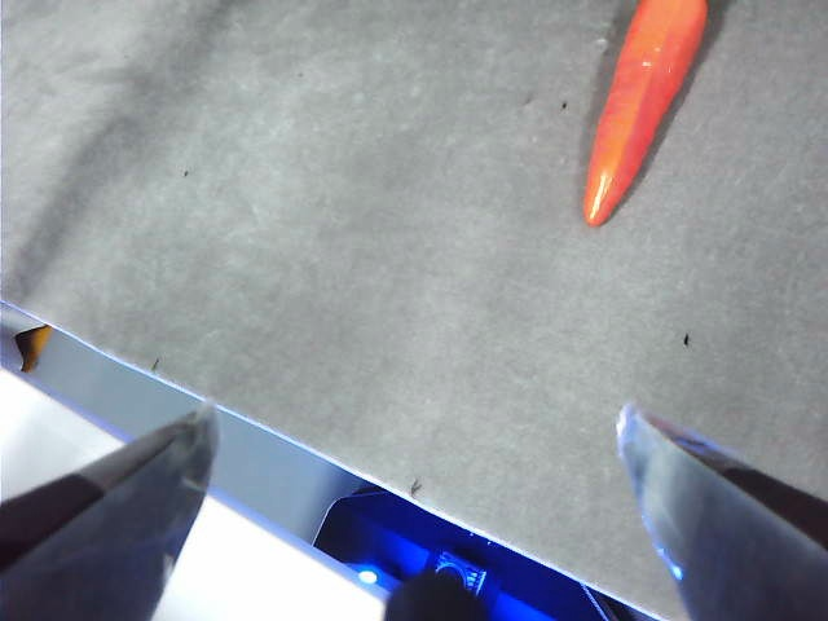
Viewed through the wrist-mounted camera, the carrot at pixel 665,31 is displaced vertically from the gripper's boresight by 9.8cm up.
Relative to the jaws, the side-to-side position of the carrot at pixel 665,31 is 13.1cm to the right.
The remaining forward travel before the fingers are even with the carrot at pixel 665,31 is 23.4cm.
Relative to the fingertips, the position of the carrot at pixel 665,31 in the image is higher.
